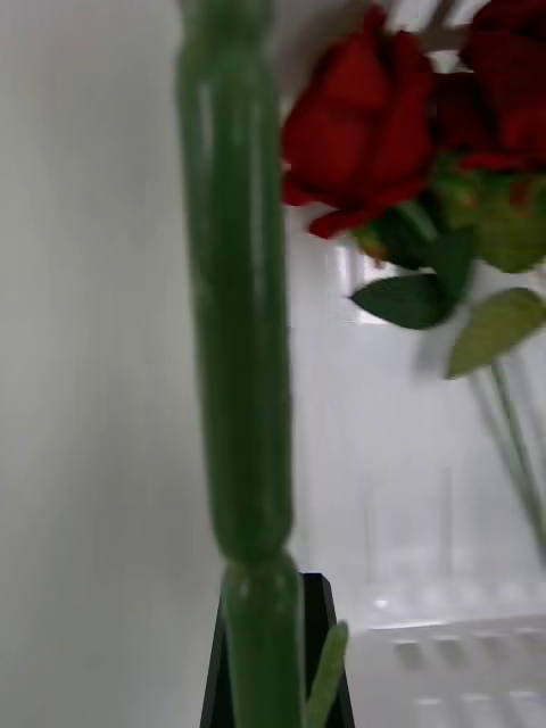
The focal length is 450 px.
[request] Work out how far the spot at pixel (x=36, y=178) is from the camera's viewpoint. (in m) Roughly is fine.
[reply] 0.25 m
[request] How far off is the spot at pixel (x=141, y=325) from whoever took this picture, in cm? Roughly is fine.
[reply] 26 cm
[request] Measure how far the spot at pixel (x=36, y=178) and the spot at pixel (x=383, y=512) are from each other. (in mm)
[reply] 281 mm
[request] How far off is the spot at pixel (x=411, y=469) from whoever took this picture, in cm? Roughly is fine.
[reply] 27 cm
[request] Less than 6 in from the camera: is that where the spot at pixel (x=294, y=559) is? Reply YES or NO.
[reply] NO
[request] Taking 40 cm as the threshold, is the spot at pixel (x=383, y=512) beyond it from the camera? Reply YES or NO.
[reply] NO
